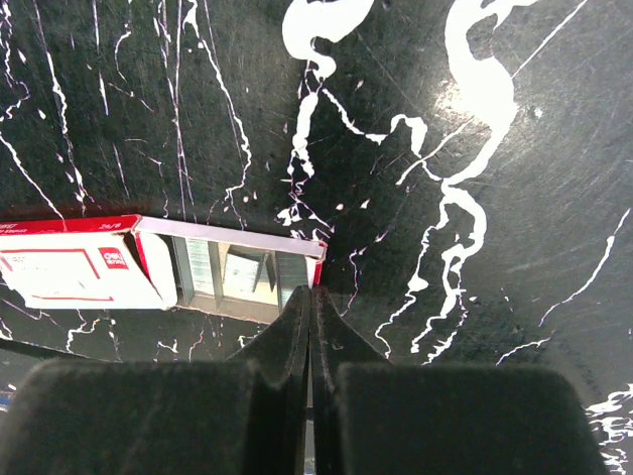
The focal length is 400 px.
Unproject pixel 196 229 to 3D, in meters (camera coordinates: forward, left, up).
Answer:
(0.142, 0.043, 0.003)

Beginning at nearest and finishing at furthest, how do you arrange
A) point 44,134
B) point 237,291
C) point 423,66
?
1. point 423,66
2. point 44,134
3. point 237,291

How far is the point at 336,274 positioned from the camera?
0.490 ft

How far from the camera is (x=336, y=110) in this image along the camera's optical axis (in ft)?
0.366

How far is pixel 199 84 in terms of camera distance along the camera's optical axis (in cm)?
11.2

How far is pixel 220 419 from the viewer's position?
3.0cm

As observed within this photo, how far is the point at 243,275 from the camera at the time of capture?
0.494ft

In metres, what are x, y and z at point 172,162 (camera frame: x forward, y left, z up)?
(0.129, 0.047, 0.024)

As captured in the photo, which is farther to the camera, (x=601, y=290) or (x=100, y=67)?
(x=601, y=290)

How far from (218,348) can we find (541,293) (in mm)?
141

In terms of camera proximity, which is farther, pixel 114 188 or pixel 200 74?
pixel 114 188

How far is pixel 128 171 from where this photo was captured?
0.134 m

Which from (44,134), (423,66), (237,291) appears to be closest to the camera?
(423,66)

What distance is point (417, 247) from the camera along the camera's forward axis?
13.6cm

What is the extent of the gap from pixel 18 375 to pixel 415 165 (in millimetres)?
269

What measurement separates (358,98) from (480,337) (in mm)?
108

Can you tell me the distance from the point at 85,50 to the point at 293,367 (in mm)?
105

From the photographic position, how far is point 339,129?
0.377ft

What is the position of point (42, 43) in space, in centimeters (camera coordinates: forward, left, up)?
(11.1, 7.8, 5.5)

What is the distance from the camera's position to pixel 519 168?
11.4cm

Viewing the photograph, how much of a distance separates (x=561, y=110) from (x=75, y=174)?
0.504ft
